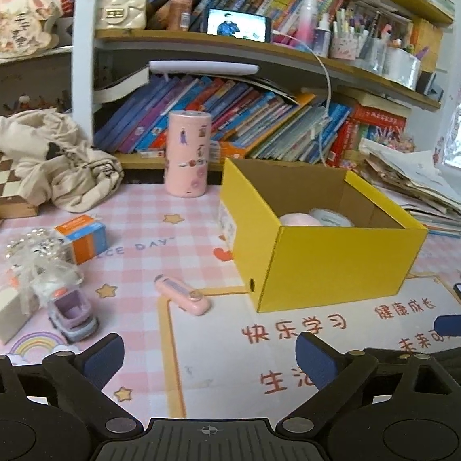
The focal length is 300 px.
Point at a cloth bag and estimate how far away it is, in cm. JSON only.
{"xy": [56, 158], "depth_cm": 47.3}
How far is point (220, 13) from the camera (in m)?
0.490
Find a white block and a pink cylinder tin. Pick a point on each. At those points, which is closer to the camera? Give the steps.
White block: pixel (6, 313), depth ~ 26.7 cm
Pink cylinder tin: pixel (187, 152), depth ~ 54.0 cm
Compare the depths: 26.7 < 54.0
Closer: white block
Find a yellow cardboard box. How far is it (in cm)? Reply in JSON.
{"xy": [339, 263], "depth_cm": 33.5}
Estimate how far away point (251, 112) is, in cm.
66.2
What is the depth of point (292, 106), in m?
0.667
